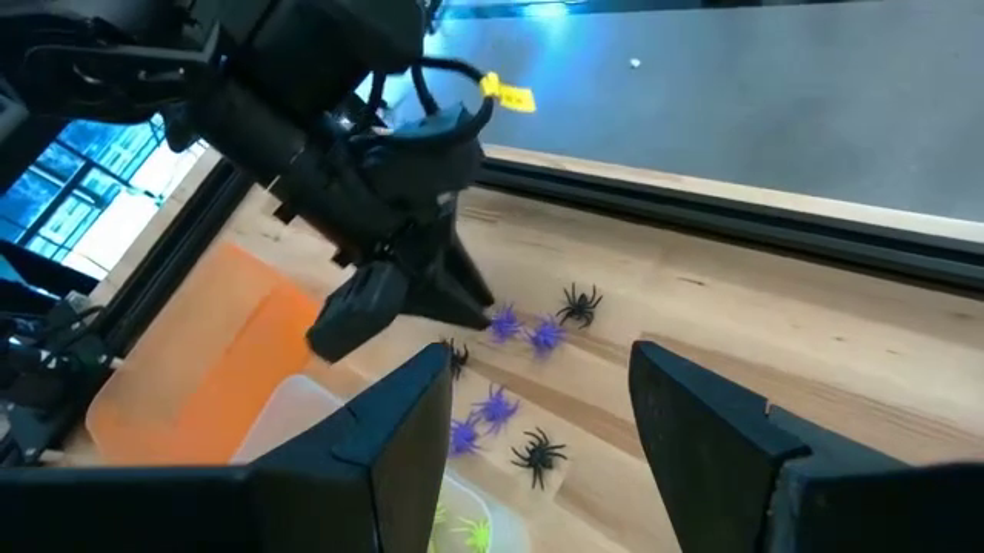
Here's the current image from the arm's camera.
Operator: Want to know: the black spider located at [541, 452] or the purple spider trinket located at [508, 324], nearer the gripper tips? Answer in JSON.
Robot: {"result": "black spider"}
